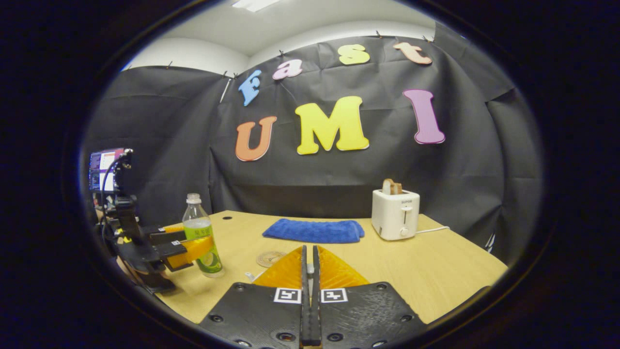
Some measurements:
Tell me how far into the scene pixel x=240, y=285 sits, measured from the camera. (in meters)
0.063 meters
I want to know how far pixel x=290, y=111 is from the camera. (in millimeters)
807 millimeters
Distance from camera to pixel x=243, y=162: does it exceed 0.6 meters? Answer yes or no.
yes
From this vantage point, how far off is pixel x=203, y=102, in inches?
33.9 inches
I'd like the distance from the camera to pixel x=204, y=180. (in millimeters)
876 millimeters
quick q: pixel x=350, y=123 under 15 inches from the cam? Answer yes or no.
no
